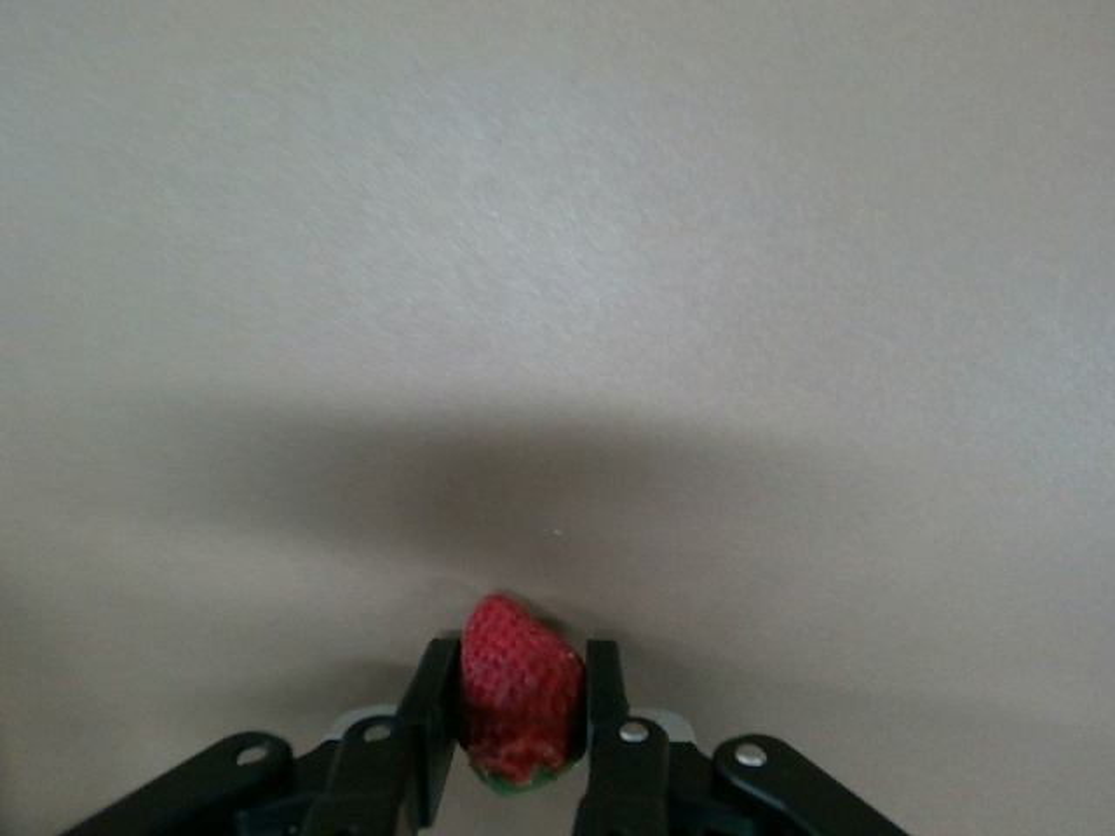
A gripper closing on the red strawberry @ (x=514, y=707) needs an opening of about 2.6 cm.
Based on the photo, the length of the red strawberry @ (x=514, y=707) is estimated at 3.6 cm.
